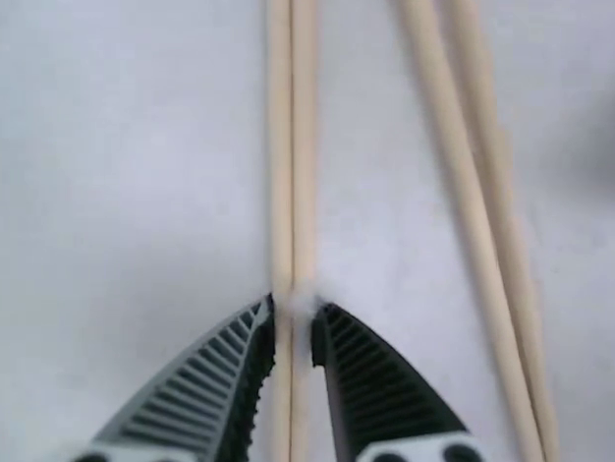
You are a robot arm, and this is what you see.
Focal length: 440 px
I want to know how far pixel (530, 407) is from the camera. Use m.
approx. 0.154 m
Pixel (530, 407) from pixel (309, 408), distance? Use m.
approx. 0.077 m
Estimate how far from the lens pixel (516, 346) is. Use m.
approx. 0.149 m
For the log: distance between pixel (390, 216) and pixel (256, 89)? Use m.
approx. 0.055 m
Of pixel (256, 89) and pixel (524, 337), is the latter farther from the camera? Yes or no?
yes
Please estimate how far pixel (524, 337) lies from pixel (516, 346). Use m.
approx. 0.004 m
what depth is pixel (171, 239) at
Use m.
approx. 0.141 m
